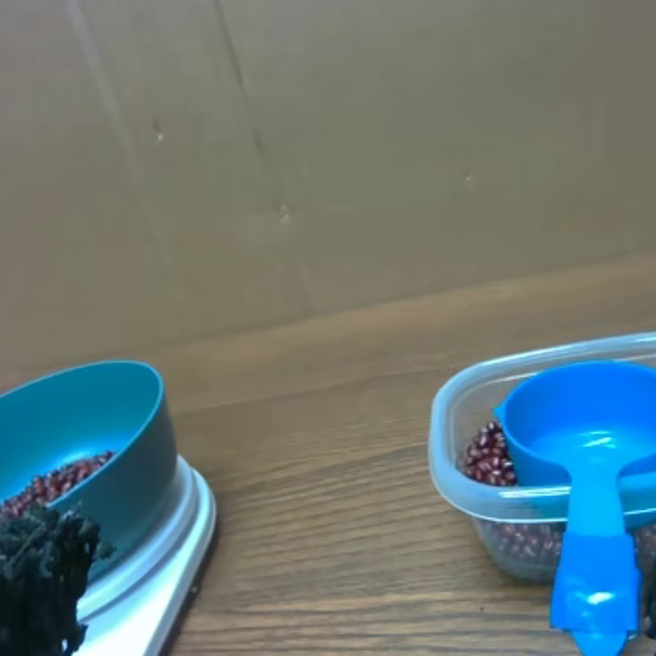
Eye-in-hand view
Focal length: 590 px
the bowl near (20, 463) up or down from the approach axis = Down
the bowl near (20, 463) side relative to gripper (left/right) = Left
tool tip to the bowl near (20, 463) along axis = 25 centimetres
